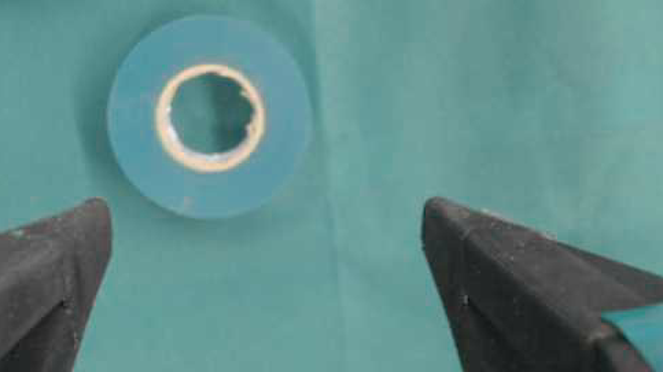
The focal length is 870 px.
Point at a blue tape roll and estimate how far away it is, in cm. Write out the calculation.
Location: (199, 186)
Endpoints: (153, 199), (263, 33)
Span in the image = √((263 - 153)² + (199 - 33)²) = 199 px
Physical span ≈ 7.2 cm
Distance = focal length · physical span / span in the image = 870 · 7.2 / 199 = 31.5 cm
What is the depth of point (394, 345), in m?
0.338
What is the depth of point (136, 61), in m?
0.308
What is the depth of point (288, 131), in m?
0.307
